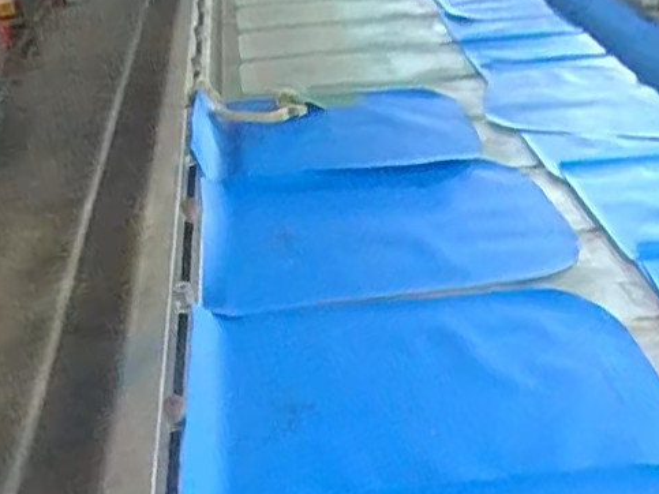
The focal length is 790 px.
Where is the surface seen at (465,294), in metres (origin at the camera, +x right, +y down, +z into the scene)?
(0.205, 0.071, 1.183)

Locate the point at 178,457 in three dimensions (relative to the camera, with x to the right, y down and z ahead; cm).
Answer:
(-17.5, 24.3, 90.6)

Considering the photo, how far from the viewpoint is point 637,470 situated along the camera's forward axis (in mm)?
882

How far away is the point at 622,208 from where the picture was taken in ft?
4.619

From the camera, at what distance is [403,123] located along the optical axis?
1.636 meters

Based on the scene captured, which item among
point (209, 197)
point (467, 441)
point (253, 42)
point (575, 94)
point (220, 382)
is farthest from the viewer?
point (253, 42)

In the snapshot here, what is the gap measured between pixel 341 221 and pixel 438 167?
0.261 meters

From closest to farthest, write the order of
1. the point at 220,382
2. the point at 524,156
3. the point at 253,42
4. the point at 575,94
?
1. the point at 220,382
2. the point at 524,156
3. the point at 575,94
4. the point at 253,42

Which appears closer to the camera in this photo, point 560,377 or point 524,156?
point 560,377

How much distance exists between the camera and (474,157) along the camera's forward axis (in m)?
1.558

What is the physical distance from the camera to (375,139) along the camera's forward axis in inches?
61.95

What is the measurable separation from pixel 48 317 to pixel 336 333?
5.151 ft

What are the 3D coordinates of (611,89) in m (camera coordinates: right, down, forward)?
(0.667, -0.372, 1.865)

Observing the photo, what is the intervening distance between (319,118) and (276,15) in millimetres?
917

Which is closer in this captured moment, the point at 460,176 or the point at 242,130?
the point at 460,176

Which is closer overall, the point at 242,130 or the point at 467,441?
the point at 467,441

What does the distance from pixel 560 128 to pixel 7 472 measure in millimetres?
1625

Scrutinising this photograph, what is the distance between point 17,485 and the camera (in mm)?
2041

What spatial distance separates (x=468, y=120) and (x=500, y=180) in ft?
0.884

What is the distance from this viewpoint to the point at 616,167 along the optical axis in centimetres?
156.6

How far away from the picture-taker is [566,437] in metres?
0.918

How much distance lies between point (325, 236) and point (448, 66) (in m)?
0.935

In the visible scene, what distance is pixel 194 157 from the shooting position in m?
1.513
